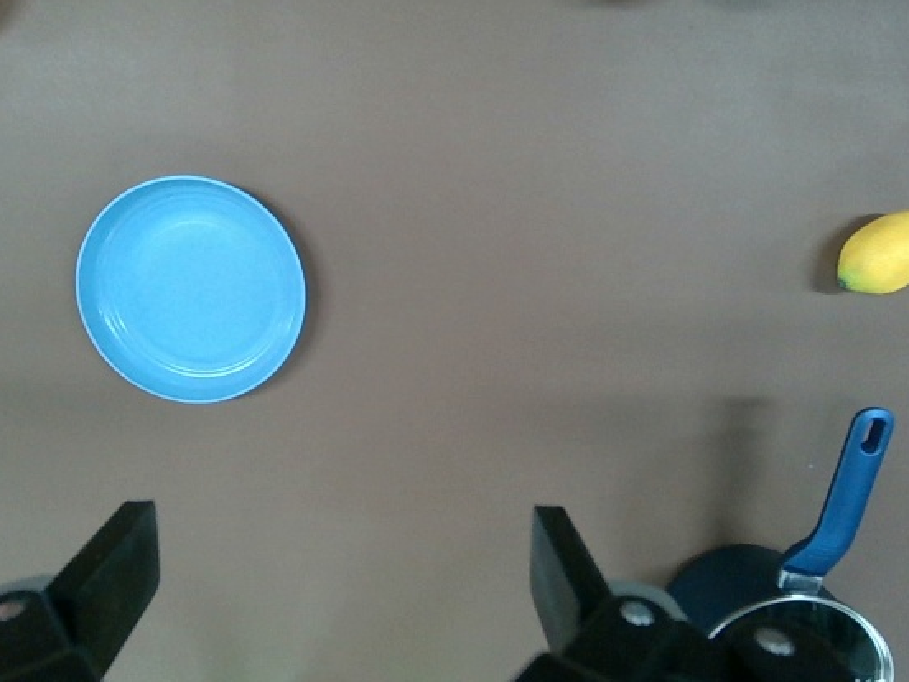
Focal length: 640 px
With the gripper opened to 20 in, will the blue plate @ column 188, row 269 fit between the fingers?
Yep
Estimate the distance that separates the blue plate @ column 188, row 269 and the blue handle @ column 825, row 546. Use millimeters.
578 mm
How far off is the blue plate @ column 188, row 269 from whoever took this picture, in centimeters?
55.8 cm
